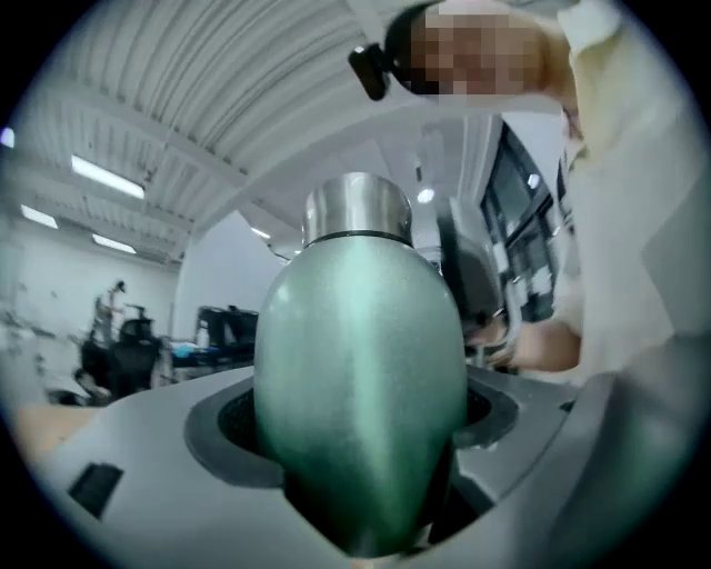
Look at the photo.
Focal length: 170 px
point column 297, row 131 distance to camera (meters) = 1.25
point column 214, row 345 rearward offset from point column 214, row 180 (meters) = 0.64
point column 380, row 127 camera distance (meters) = 1.11
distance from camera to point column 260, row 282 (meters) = 3.81
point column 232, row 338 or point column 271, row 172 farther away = point column 232, row 338
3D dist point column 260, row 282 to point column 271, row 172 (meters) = 3.01
